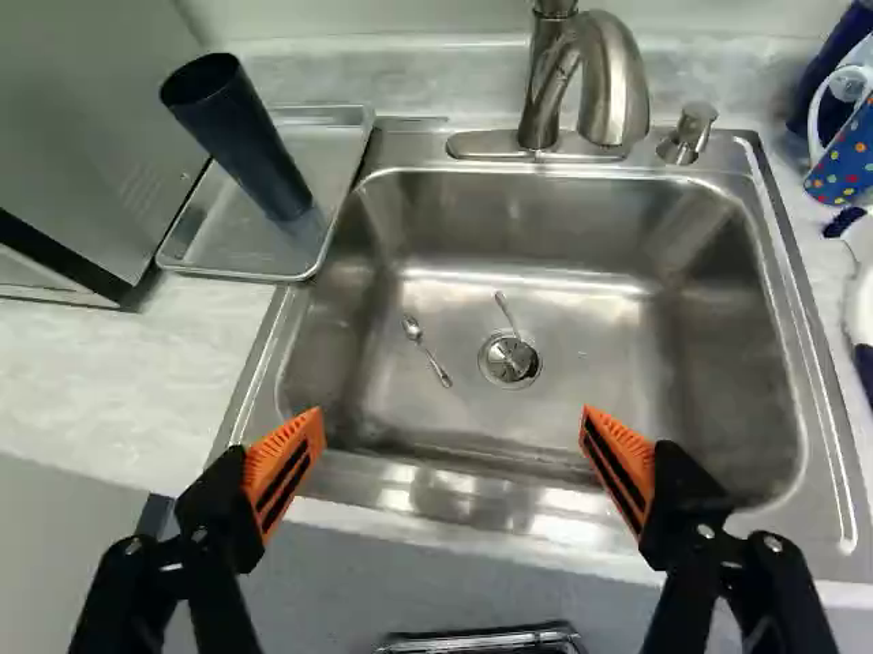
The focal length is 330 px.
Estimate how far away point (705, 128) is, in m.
0.390
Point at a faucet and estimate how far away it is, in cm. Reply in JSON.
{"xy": [600, 82], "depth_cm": 22.6}
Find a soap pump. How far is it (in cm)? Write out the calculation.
Location: (689, 134)
Edges: (676, 126), (706, 145)
Span in pixels = sqrt((706 - 676)^2 + (145 - 126)^2) = 36 px
Real span ≈ 4.5 cm
Distance from the camera = focal length * real span / span in pixels = 330 * 4.5 / 36 = 41.2 cm
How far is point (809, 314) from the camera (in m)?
0.335
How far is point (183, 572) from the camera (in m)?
0.095
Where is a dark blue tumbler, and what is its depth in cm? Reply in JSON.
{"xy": [235, 134], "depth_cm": 34.2}
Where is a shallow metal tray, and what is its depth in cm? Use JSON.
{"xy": [220, 267], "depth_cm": 43.5}
